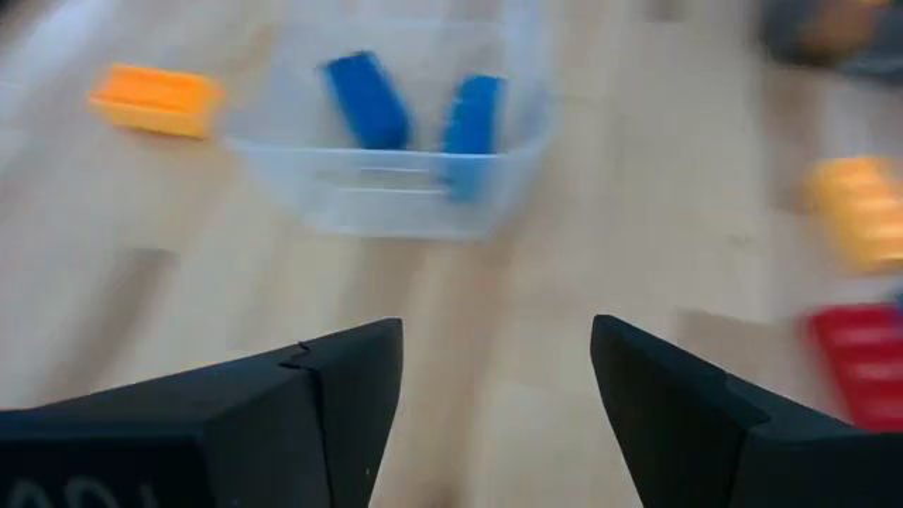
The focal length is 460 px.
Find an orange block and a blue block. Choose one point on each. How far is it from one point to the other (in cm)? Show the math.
Orange block: pixel (161, 100), depth ≈ 27.2 cm
Blue block: pixel (371, 105), depth ≈ 26.7 cm
Offset across the image ≈ 12.8 cm
Depth offset = 27.2 - 26.7 = 0.5 cm
Distance = √(offset across the image² + depth offset²) = √(12.8² + 0.5²) = 12.8 cm
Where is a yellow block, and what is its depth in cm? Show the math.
Location: (854, 196)
Opposite edges: (846, 160), (873, 269)
Span in pixels = √((873 - 846)² + (269 - 160)²) = 112 px
Actual span ≈ 6.3 cm
Distance = focal length · actual span / span in pixels = 460 · 6.3 / 112 = 25.9 cm
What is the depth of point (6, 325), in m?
0.231
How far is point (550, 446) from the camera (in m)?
0.209
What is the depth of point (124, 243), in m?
0.253
